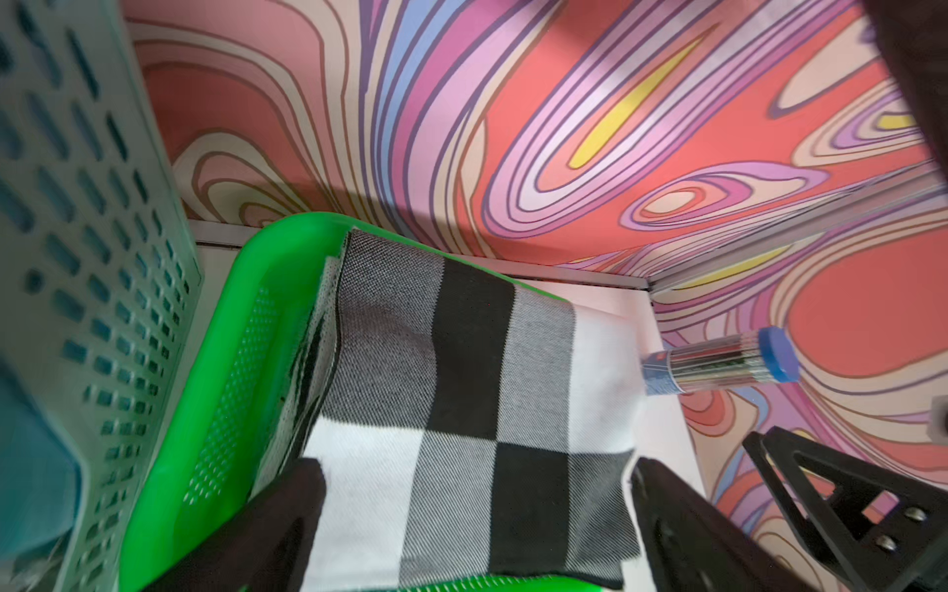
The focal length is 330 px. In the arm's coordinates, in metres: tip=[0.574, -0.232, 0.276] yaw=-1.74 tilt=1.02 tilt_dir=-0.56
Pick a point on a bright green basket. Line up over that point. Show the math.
Bright green basket: pixel (202, 475)
Going straight down, the gripper lands at: (348, 466)
Gap right in the picture ≈ -0.079 m
Gap up in the picture ≈ -0.005 m
Picture right, in the arm's axes = (cos(yaw), sin(yaw)) = (cos(-1.74), sin(-1.74)) = (-0.168, -0.986)
Picture up, in the arm's axes = (-sin(yaw), cos(yaw)) = (0.986, -0.168)
Move = gap right × picture right + gap up × picture up = -0.079 × (-0.168, -0.986) + (-0.005) × (0.986, -0.168) = (0.008, 0.079) m
Goal = tip + move = (0.574, -0.232) + (0.008, 0.079) = (0.582, -0.153) m
Distance to move = √(0.008² + 0.079²) = 0.079 m
Already lined up (within 0.02 m)? 0.079 ≥ 0.02, so no
